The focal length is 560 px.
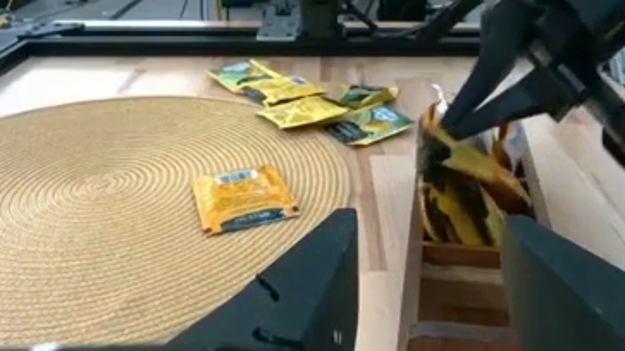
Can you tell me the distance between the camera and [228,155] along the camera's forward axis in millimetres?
486

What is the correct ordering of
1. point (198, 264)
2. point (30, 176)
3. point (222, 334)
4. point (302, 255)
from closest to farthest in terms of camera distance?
point (222, 334) < point (302, 255) < point (198, 264) < point (30, 176)

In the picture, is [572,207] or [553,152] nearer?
[572,207]

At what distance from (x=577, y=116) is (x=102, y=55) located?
0.557 metres

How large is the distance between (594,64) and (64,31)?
64.5 centimetres

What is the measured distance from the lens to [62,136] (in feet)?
1.707

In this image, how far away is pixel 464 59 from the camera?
70.5 centimetres

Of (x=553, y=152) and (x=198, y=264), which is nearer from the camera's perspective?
(x=198, y=264)

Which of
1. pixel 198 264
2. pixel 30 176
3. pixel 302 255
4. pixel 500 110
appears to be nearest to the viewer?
pixel 302 255

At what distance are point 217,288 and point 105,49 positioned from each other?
0.466 metres

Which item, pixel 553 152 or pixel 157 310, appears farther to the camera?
pixel 553 152

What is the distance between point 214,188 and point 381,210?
12.8 cm

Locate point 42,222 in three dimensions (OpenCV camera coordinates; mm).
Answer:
(-183, 31, 412)

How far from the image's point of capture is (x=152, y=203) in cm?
42.8

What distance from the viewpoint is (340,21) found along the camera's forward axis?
71.9 centimetres

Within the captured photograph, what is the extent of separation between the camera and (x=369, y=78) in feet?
2.150

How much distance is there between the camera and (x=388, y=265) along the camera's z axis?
0.360 m

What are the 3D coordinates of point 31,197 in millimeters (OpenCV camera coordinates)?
(-204, 15, 441)

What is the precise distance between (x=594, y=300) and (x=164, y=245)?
0.343 m

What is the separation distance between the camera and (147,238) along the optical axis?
39.1cm

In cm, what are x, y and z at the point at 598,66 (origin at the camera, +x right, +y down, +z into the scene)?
(16.4, -6.2, 29.8)

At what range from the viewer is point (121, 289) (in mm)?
347

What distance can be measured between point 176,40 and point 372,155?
34.7 centimetres
